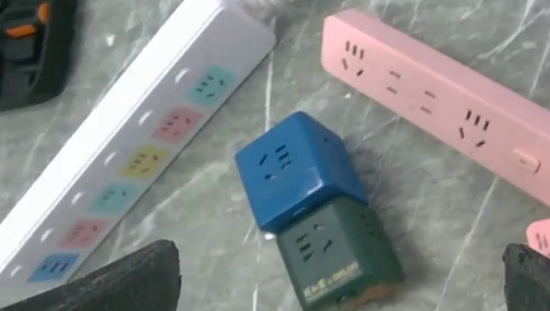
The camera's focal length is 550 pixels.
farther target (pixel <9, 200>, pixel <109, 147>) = pixel <9, 200>
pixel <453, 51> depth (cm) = 37.2
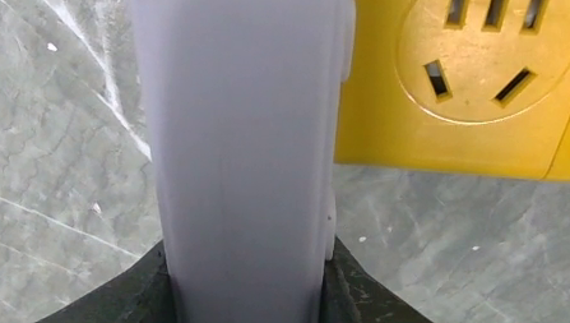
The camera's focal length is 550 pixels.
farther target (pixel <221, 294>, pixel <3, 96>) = pixel <3, 96>
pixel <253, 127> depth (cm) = 8.2
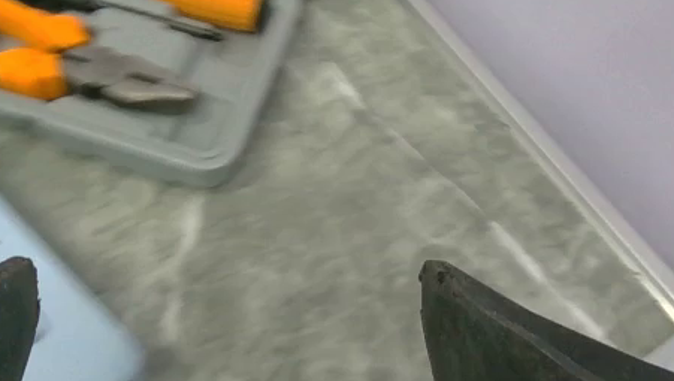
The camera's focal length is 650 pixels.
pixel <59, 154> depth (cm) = 26.3
